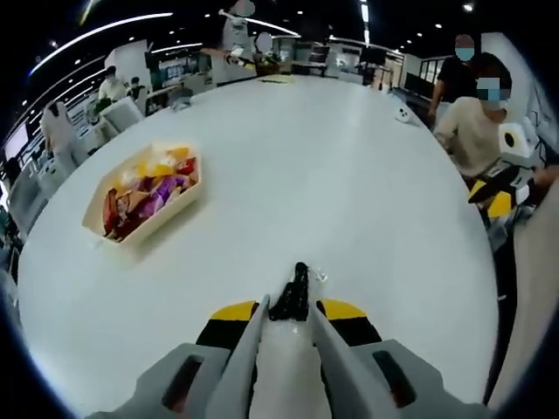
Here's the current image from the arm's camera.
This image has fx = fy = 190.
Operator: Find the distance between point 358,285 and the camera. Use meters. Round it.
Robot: About 0.15 meters.
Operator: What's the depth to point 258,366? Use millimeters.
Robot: It's 101 millimeters away.
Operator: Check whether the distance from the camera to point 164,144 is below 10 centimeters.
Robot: No.
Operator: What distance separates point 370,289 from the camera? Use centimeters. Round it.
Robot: I'd say 14 centimeters.
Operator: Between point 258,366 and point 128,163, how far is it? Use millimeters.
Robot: It comes to 344 millimeters.
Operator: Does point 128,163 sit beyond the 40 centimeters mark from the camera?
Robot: No.
